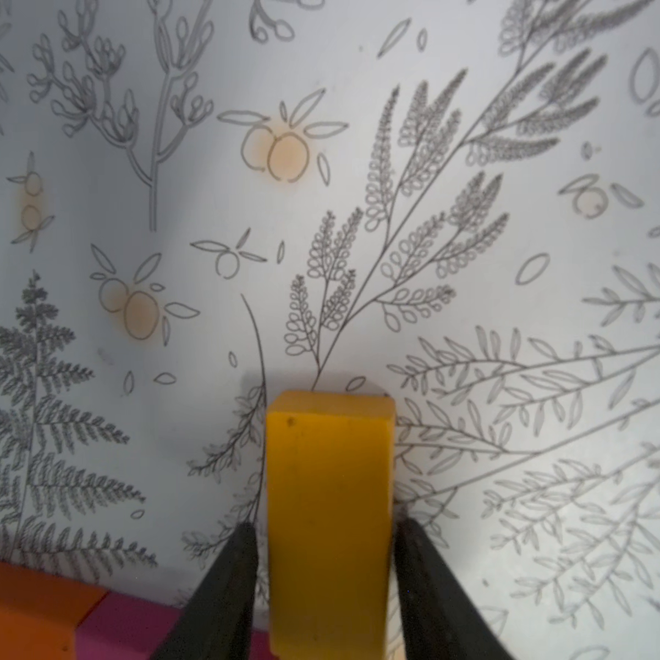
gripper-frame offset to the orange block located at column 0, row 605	3.9 inches left, 1.4 inches down, 0.1 inches forward
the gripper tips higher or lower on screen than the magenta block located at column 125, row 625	higher
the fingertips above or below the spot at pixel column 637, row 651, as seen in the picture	above
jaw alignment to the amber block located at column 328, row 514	0.0 inches right, 0.6 inches up
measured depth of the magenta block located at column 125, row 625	4.3 inches
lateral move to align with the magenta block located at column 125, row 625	2.3 inches left
